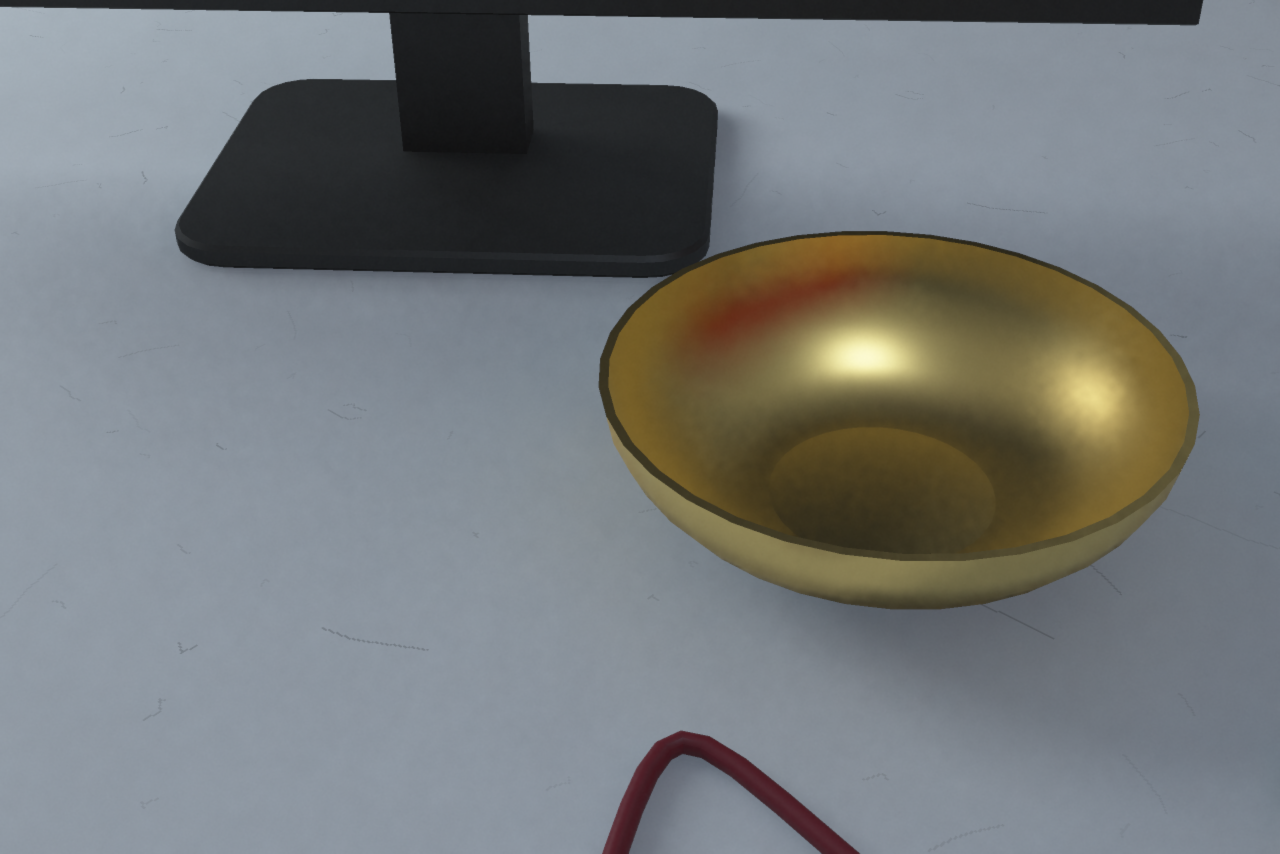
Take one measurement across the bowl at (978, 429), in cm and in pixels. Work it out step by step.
Real size ≈ 17.2 cm
Endpoints: (599, 386), (1189, 454)
Size in pixels = √((1189 - 599)² + (454 - 386)²) = 594 px
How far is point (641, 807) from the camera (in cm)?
41.8
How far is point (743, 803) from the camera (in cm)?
42.5
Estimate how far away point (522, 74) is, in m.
0.696
